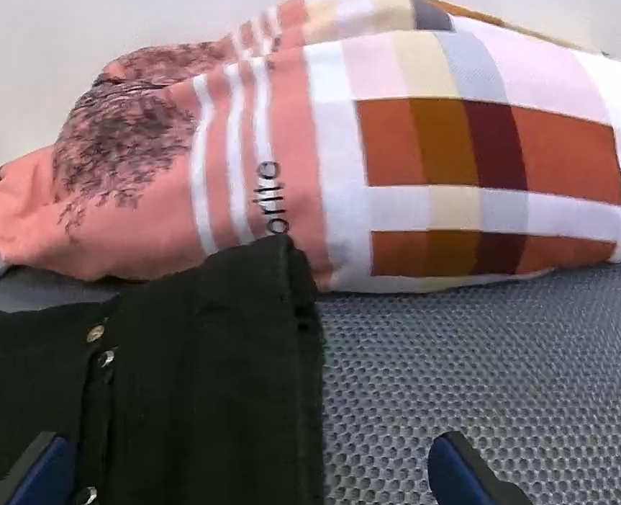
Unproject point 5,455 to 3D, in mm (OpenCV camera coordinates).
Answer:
(-127, 83, 138)

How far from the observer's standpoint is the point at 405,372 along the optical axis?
0.211m

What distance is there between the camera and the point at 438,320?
0.797 ft

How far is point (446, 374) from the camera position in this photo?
8.18 inches

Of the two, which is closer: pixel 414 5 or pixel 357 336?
pixel 357 336

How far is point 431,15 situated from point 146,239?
0.865 feet

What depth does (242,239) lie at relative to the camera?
0.821 feet

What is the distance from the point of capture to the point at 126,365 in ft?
0.542

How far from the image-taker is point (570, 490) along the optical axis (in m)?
0.138

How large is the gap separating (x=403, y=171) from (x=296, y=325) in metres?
0.117

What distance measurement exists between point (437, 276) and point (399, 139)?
7.8cm

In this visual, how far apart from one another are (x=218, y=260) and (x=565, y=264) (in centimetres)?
21.1

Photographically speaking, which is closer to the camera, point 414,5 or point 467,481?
point 467,481

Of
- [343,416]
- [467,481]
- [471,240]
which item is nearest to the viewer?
[467,481]

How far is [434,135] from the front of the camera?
0.744ft

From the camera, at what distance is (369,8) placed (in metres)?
0.295

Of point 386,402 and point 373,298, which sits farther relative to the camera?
point 373,298

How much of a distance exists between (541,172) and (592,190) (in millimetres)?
40

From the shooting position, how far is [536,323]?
0.745ft

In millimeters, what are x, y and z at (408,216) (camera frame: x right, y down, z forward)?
(51, -19, 228)

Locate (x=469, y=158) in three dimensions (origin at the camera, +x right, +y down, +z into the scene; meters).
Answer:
(0.086, -0.052, 0.224)

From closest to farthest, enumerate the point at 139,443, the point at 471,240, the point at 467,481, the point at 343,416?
the point at 467,481 → the point at 139,443 → the point at 343,416 → the point at 471,240

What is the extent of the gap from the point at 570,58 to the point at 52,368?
376 millimetres
